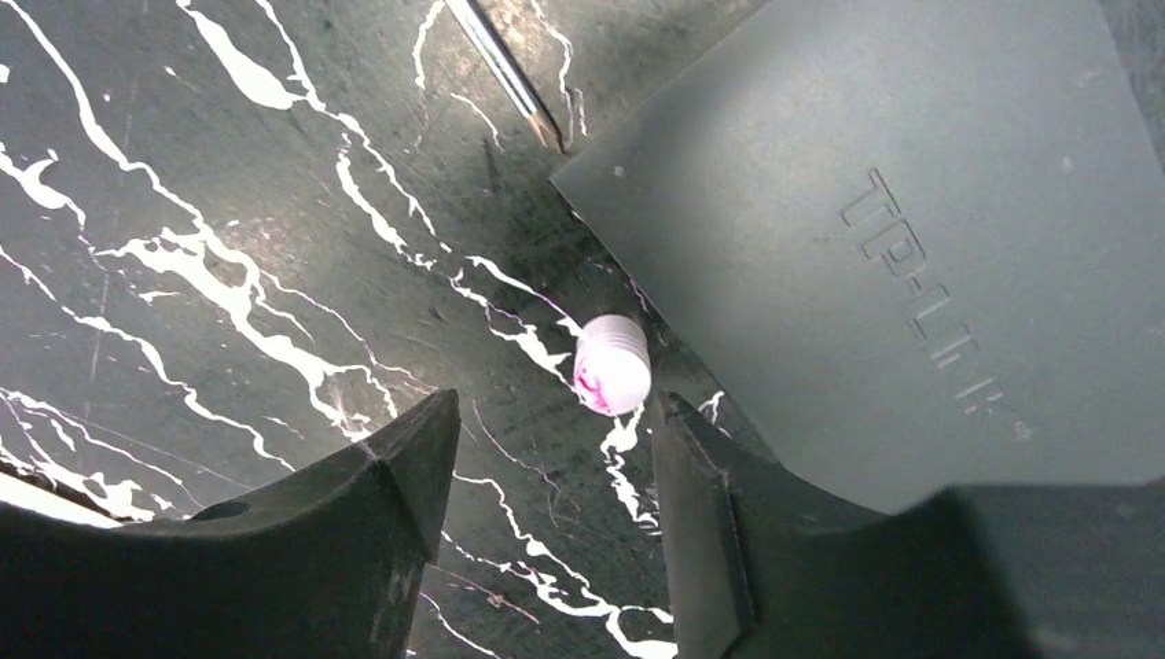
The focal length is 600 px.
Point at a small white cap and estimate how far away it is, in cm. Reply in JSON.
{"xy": [613, 364], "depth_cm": 15.0}
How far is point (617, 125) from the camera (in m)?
0.12
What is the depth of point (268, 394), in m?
0.18
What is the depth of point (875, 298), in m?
0.14
